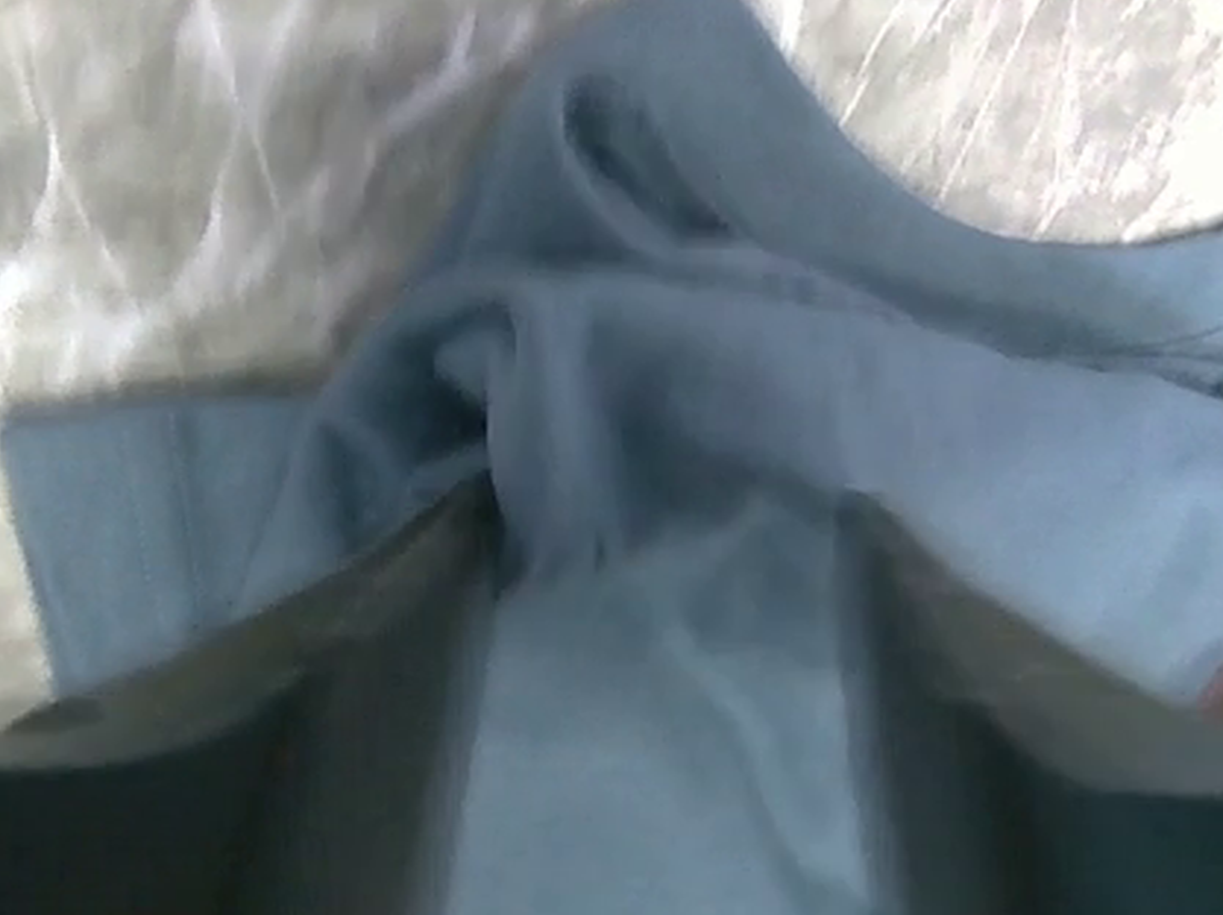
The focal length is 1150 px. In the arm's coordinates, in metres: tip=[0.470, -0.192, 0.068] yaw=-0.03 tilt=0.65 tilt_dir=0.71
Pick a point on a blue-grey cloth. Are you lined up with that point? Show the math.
Blue-grey cloth: at (687, 324)
Spot straight below the gripper: (638, 481)
Gap right in the image ≈ 0.010 m
Gap up in the image ≈ 0.018 m
Image right, in the arm's axes = (cos(yaw), sin(yaw)) = (cos(-0.03), sin(-0.03)) = (1.000, -0.030)
Image up, in the arm's axes = (-sin(yaw), cos(yaw)) = (0.030, 1.000)
Move = gap right * image right + gap up * image up = 0.010 * (1.000, -0.030) + 0.018 * (0.030, 1.000) = (0.011, 0.018) m
New position = tip + move = (0.470, -0.192) + (0.011, 0.018) = (0.481, -0.174) m
Length of the move = sqrt(0.011^2 + 0.018^2) = 0.021 m
Lined up (within 0.02 m)? 0.021 >= 0.02, so no
